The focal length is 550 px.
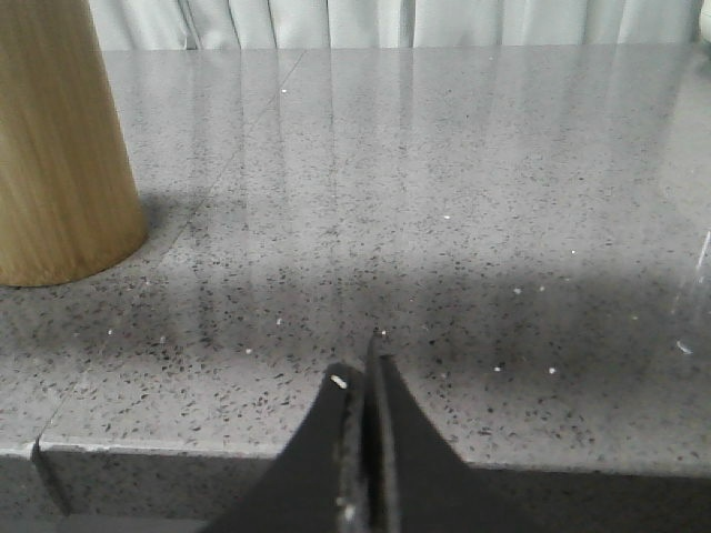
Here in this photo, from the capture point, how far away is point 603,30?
69.1 centimetres

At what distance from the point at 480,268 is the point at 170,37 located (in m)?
0.624

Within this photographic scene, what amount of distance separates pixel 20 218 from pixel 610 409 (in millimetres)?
249

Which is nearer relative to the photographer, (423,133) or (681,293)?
(681,293)

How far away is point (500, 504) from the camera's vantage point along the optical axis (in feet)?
0.216

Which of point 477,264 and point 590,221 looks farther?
point 590,221

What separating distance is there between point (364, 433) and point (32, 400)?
0.522 feet

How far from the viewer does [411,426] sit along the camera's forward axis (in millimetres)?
85

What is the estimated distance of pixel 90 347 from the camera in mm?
225

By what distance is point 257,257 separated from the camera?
28.1 cm

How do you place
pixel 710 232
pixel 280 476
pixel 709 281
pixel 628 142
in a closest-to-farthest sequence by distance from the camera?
pixel 280 476 < pixel 709 281 < pixel 710 232 < pixel 628 142

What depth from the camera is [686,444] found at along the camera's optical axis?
6.93 inches

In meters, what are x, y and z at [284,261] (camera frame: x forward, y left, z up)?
(0.276, 0.034, -0.004)

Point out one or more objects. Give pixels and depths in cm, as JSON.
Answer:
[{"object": "bamboo holder", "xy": [56, 146], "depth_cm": 23.5}]

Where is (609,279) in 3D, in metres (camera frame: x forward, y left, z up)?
(0.256, -0.119, -0.012)

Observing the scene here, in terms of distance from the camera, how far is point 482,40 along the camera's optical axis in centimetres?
70.5

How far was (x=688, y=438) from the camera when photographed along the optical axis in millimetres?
178

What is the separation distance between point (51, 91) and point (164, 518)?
17.2 cm
